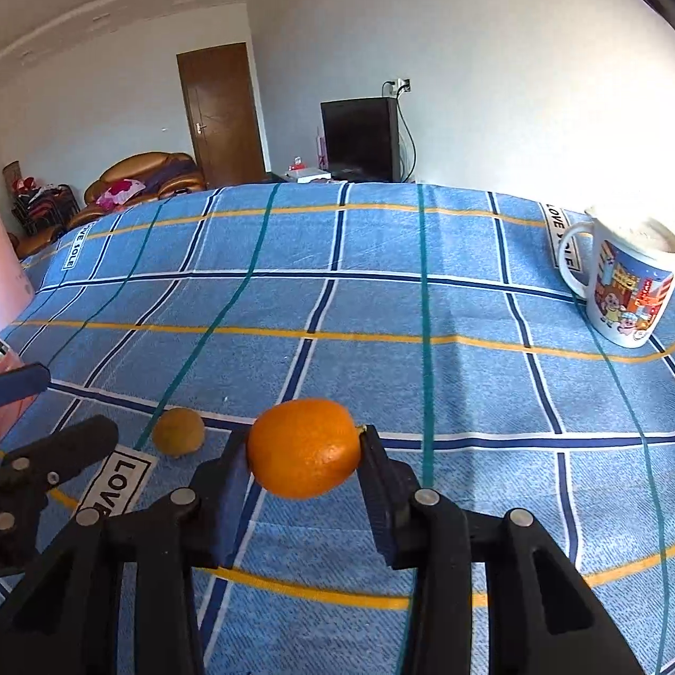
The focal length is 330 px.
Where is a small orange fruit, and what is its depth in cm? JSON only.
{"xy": [304, 443], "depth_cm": 9.8}
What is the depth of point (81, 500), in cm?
13.9
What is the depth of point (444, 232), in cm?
26.7
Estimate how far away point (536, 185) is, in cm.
78.0
